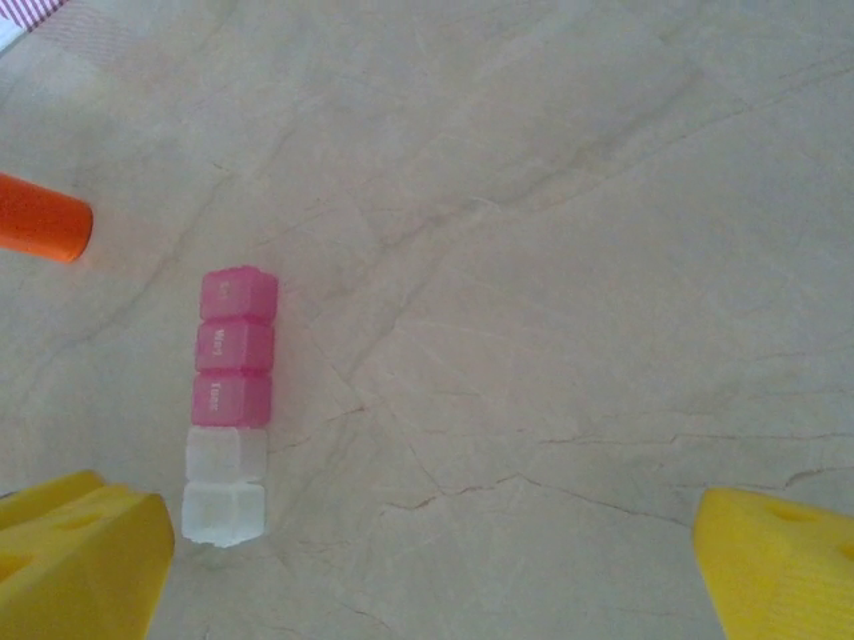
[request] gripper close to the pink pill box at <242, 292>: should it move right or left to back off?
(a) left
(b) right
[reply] (b)
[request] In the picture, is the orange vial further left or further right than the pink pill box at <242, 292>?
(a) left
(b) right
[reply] (a)
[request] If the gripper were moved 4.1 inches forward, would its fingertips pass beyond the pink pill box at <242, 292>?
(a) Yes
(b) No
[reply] (b)
